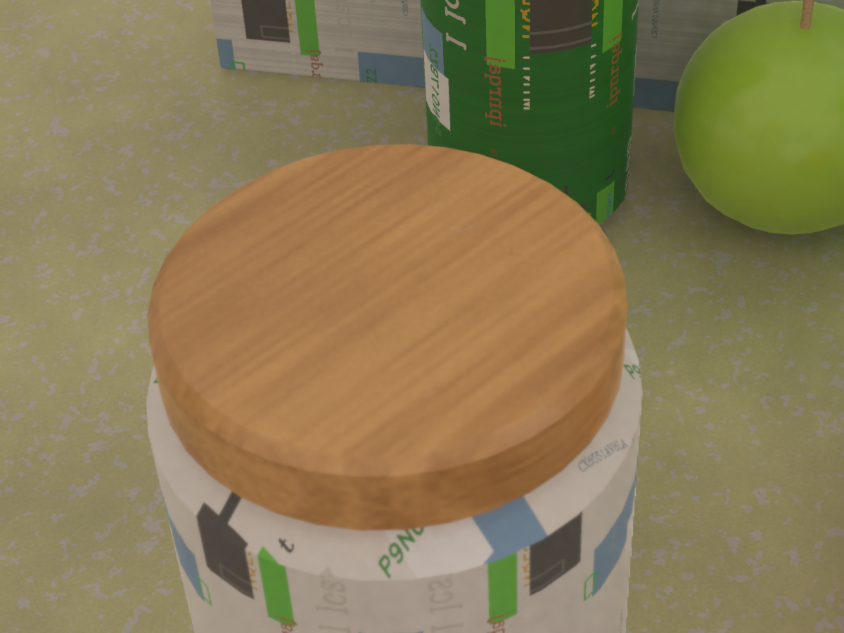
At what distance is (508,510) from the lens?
0.229 metres

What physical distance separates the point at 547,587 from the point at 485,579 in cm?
1.3

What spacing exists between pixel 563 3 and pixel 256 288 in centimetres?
16.5

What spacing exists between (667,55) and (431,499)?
0.266 meters

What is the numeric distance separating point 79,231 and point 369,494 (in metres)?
0.247

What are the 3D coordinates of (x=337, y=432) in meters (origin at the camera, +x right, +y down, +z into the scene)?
(-0.011, 0.015, 0.219)

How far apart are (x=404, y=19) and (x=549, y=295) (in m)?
0.249

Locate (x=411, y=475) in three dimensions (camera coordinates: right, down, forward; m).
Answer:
(-0.001, 0.021, 0.216)

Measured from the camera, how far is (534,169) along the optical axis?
412 millimetres

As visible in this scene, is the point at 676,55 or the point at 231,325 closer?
the point at 231,325

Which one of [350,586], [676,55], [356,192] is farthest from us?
[676,55]

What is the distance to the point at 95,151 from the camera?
18.56 inches

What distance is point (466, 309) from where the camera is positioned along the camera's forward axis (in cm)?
23.5

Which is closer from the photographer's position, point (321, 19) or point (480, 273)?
point (480, 273)

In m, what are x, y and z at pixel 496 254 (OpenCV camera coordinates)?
(0.011, -0.009, 0.243)

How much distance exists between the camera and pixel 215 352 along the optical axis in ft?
0.758

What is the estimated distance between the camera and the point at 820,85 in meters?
0.395

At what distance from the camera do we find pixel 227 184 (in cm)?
45.8

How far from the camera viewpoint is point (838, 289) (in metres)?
0.418

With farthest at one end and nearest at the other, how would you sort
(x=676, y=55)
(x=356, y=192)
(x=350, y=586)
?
(x=676, y=55), (x=356, y=192), (x=350, y=586)

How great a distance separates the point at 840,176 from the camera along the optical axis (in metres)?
0.400
